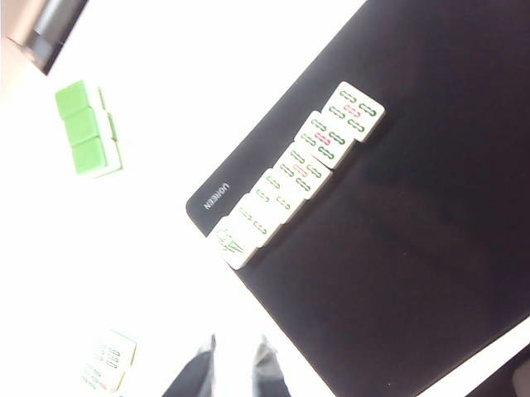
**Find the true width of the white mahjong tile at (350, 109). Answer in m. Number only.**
0.047

